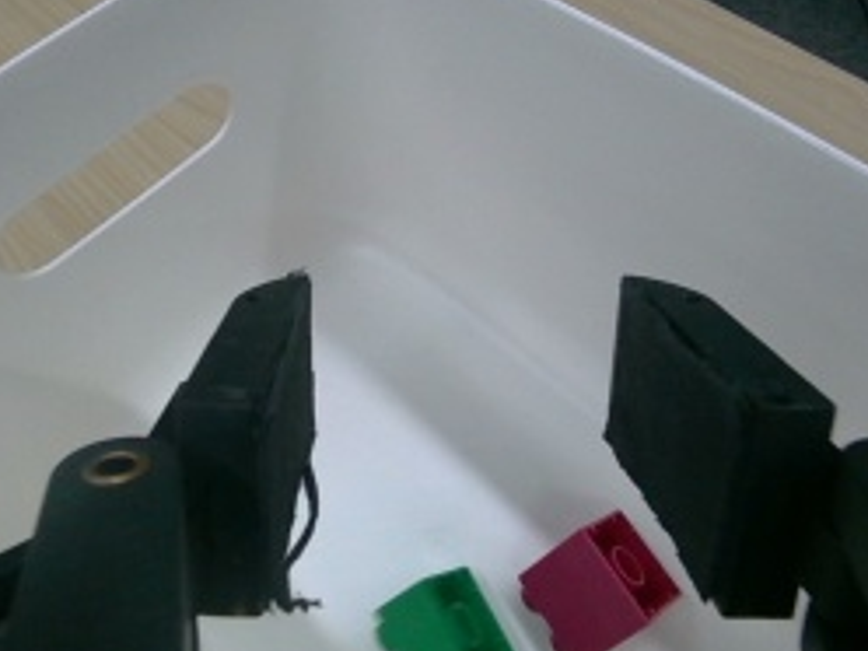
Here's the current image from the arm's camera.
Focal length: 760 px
The magenta brick at (600, 582) is approximately 3.8 cm in width.
Taking depth into account, the magenta brick at (600, 582) and the green brick at (453, 638) are 4.6 cm apart.
Seen from the camera, the magenta brick at (600, 582) lies at a depth of 22.2 cm.
The depth of the green brick at (453, 638) is 22.2 cm.
